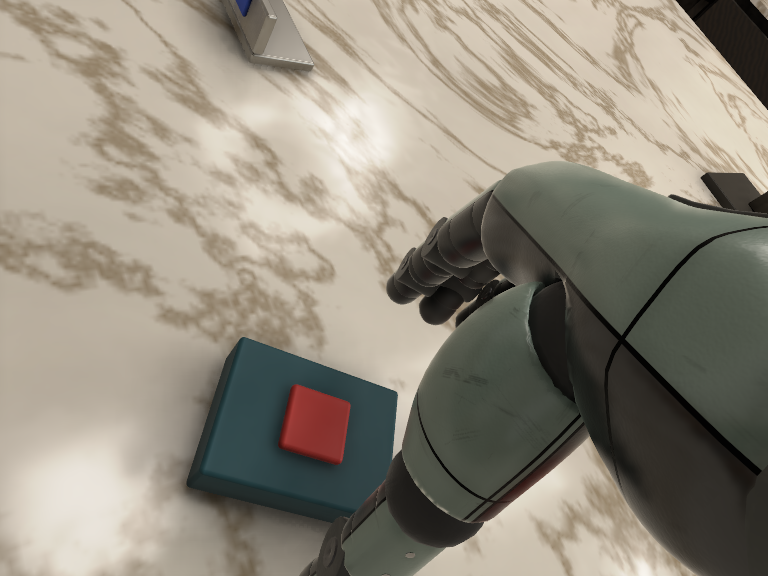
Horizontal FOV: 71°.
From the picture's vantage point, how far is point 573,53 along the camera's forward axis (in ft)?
2.360

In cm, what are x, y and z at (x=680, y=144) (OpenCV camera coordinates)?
(41.9, -20.3, 75.5)

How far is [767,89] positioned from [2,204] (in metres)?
2.353

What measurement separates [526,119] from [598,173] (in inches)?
18.19

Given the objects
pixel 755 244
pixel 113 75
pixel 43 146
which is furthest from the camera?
pixel 113 75

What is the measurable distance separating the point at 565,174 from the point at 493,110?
1.411ft

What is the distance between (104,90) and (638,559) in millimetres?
403

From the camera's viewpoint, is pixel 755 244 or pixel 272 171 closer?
pixel 755 244

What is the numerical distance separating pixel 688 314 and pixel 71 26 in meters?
0.352

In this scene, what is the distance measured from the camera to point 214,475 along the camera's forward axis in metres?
0.196

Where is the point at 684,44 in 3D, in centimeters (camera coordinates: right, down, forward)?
(62.5, -50.6, 110.9)

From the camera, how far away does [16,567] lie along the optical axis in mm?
174

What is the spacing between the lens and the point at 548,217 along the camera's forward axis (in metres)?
0.102

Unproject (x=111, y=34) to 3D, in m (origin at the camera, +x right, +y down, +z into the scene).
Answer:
(-0.160, -0.149, 0.313)

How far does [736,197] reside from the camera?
72.1 centimetres

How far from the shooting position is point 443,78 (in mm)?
495

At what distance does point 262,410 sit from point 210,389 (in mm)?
33

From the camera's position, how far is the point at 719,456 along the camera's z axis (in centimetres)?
5.5

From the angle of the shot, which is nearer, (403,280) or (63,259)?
(403,280)

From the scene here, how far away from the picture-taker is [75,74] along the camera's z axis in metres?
0.285

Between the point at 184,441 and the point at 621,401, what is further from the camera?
the point at 184,441

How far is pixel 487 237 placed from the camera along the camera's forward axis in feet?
0.406

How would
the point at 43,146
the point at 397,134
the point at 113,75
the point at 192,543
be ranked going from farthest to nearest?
the point at 397,134 → the point at 113,75 → the point at 43,146 → the point at 192,543
